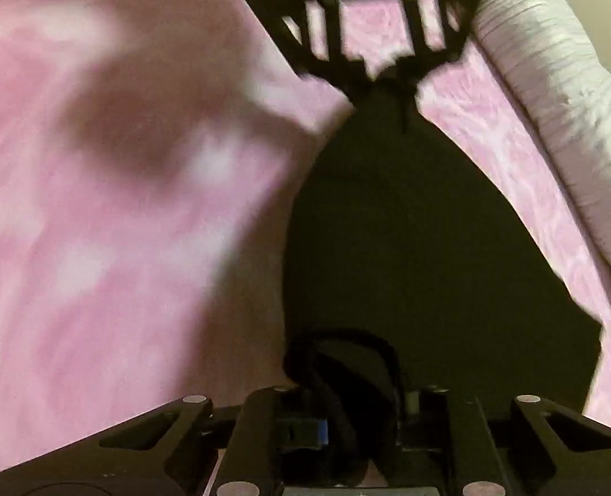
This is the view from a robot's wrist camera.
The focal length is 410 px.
### Please tell me the depth of the surface at (x=277, y=472) as seen from the camera. Roughly is fine. Answer in a sentence.
That's 6 cm.

### How far back from the lens is the surface at (x=508, y=33)? Roughly is fine. Tell me briefly.
Depth: 47 cm.

### Camera distance of the surface at (x=144, y=92)? Roughly is fine. Tell me briefly.
Somewhere near 23 cm.

